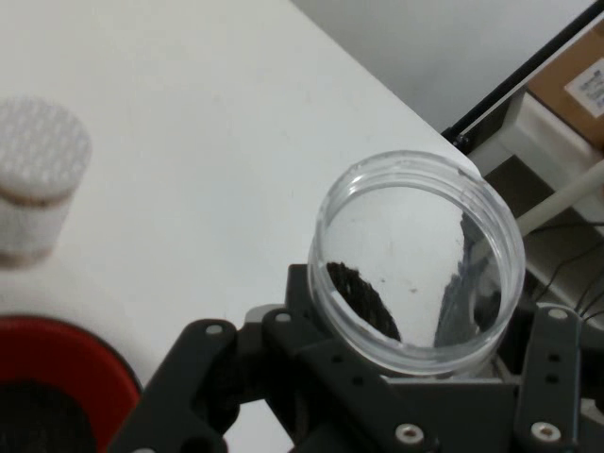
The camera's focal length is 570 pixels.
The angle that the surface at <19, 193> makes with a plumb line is 10 degrees.
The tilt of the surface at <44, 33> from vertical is 90 degrees.
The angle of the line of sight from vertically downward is 44 degrees.
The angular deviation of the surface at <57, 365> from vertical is 25 degrees.
